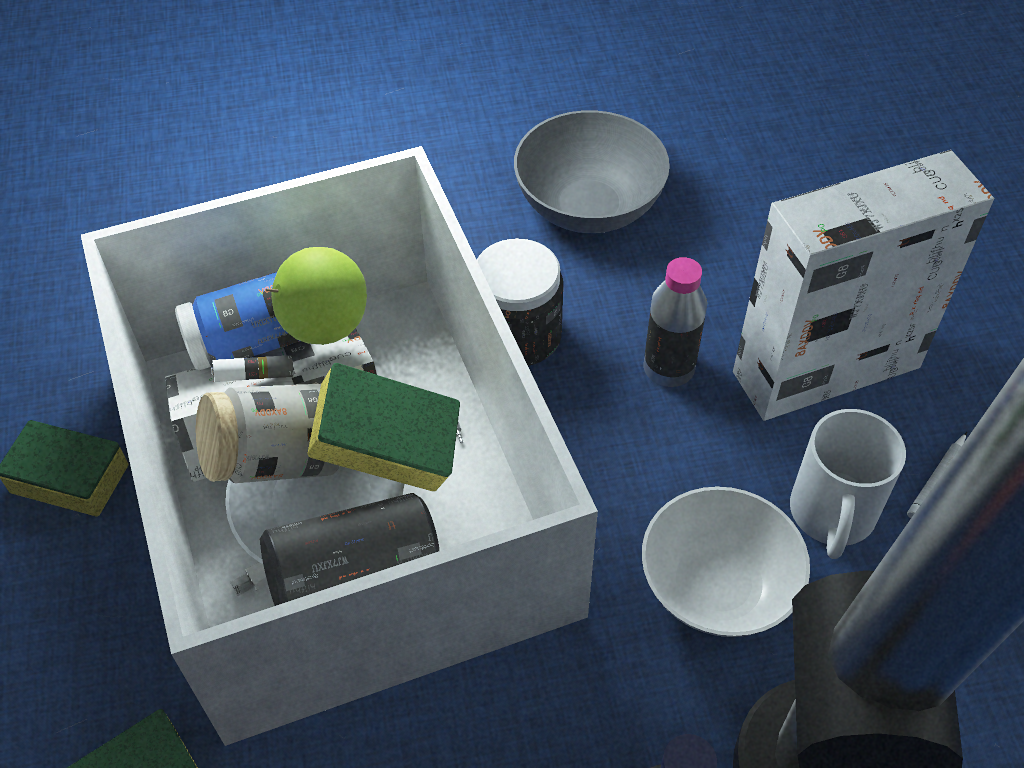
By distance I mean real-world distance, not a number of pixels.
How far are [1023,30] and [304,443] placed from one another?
1026mm

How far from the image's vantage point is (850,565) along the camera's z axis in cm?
99.2

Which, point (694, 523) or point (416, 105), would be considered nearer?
point (694, 523)

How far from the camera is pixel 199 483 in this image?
1043mm

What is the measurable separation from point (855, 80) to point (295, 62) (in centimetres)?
64.9

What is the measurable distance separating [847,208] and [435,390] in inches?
15.81

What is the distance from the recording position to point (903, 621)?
62.6 cm

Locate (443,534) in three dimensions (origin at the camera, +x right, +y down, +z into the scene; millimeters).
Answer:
(-58, 128, 1010)

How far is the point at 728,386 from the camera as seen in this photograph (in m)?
1.104

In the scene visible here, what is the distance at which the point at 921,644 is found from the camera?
2.055ft

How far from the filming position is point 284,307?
0.958 meters

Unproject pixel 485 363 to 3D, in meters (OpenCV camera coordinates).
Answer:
(-0.023, -0.018, 1.016)

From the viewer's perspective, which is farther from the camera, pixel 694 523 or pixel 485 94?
pixel 485 94

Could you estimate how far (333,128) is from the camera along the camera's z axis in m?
1.321

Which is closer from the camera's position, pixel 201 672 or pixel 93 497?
pixel 201 672

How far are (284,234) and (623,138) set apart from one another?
39.2cm

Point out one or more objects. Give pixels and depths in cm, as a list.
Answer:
- jar [527,294]: 104.7 cm
- mug [853,459]: 102.0 cm

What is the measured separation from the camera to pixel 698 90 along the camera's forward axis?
1.353 meters
